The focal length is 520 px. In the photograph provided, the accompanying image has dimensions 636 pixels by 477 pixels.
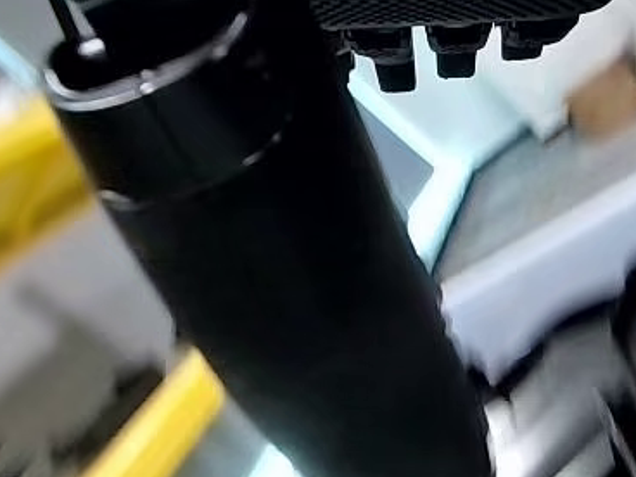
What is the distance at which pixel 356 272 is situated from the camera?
0.061 metres

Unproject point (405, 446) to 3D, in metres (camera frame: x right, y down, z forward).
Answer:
(0.012, 0.029, 0.074)

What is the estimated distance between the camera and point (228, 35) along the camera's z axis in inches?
1.92

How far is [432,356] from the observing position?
7.0 centimetres

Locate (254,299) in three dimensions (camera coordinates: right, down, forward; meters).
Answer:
(-0.007, 0.007, 0.060)

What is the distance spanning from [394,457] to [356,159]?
44 mm

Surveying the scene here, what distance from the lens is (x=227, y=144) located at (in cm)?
5.1

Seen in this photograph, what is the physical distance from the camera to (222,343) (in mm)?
65

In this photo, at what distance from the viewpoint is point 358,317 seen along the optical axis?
63 mm

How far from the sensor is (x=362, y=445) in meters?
0.073

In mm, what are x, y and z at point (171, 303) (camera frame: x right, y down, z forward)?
(-17, 7, 65)

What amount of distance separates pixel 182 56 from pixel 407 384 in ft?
0.156

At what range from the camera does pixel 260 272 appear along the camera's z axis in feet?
0.191

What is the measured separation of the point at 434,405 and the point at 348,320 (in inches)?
0.84

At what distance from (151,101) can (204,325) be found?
27 mm

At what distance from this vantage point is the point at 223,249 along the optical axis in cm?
5.7
